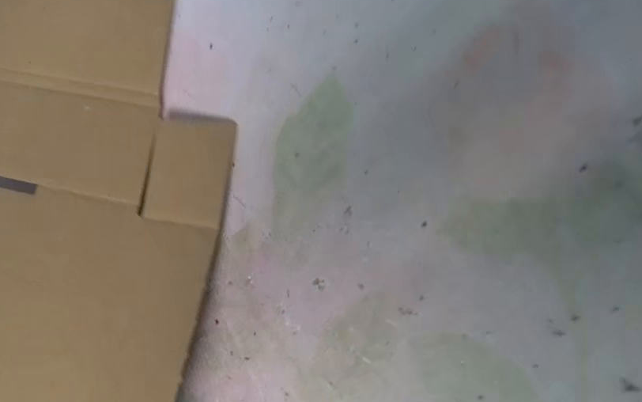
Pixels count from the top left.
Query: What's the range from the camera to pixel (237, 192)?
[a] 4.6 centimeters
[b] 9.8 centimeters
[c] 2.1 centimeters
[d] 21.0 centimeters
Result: d
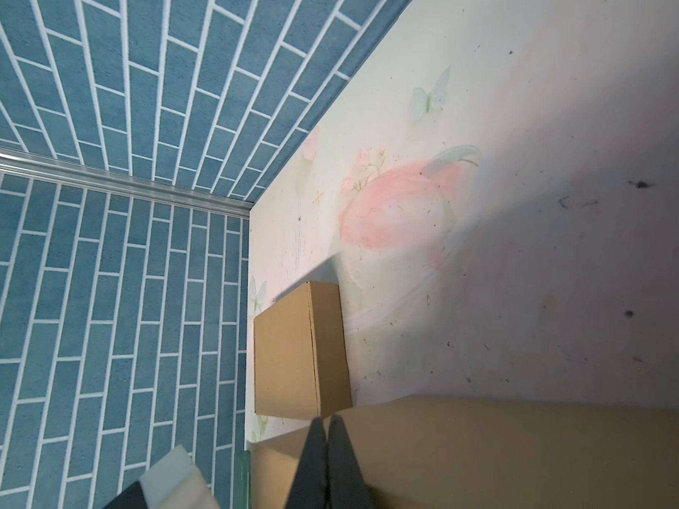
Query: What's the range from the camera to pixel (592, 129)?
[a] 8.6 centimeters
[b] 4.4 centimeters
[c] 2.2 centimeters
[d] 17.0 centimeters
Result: d
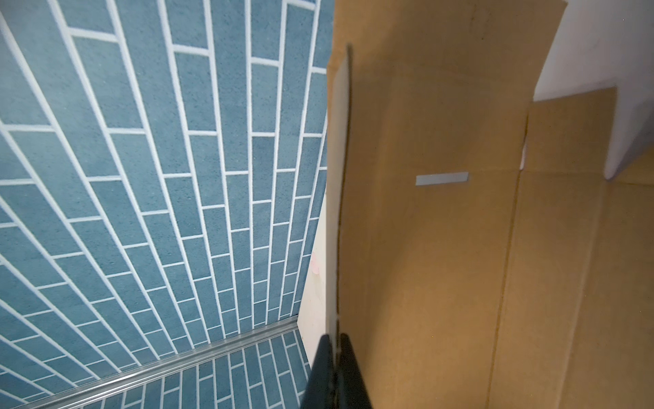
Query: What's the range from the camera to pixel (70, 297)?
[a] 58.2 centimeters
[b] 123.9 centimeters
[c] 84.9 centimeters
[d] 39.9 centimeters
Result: d
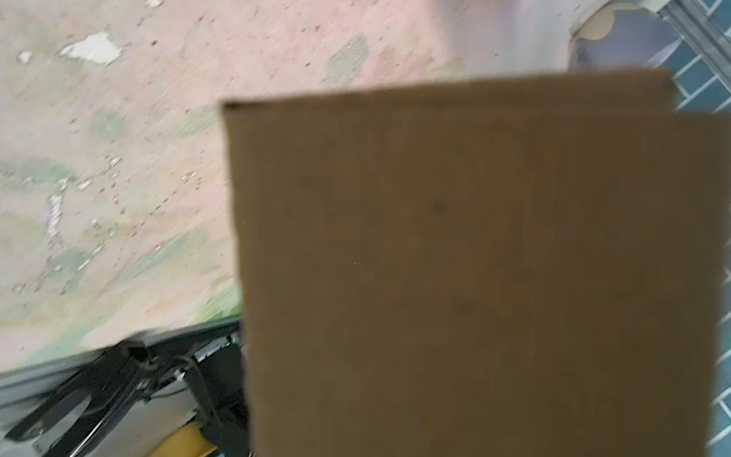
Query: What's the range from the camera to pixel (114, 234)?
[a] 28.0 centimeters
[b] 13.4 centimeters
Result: a
